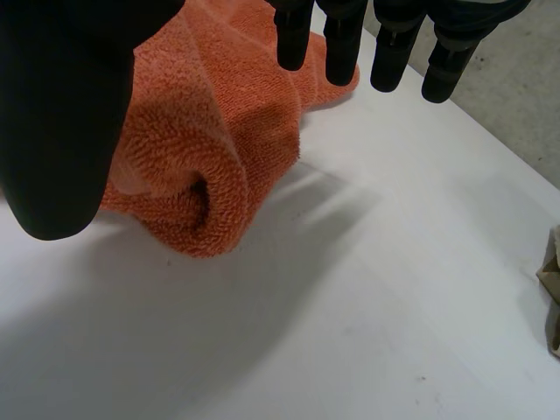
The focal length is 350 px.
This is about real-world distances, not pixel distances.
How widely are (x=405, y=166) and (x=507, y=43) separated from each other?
0.415 m

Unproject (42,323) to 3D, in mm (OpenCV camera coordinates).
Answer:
(-77, 38, 112)

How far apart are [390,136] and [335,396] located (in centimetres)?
27.6

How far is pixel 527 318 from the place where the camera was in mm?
252

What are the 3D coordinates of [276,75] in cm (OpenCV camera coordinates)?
(-0.1, -8.4, 22.1)

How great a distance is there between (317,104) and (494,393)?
247 mm

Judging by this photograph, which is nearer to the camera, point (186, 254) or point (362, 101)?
point (186, 254)

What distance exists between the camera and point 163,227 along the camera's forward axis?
14.9 centimetres

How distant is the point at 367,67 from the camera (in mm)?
479

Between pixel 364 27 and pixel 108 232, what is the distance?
2.267 ft

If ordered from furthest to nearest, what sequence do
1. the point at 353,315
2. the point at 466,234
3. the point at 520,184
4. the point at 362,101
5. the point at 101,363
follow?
the point at 520,184
the point at 362,101
the point at 466,234
the point at 353,315
the point at 101,363

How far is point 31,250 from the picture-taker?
12.5 cm

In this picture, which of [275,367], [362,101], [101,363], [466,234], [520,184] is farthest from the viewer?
[520,184]

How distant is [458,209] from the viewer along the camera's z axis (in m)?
0.319

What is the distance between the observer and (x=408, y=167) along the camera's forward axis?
0.324 meters

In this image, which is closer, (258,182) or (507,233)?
(258,182)

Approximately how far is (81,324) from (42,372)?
0.017m

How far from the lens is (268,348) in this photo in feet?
0.467

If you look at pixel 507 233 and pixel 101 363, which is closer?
pixel 101 363

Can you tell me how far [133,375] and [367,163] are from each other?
236 mm

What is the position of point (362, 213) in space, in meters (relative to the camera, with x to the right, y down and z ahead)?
(0.059, 0.005, 0.239)

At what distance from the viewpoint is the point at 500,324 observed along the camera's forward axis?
0.761 feet

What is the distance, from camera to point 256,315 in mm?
150
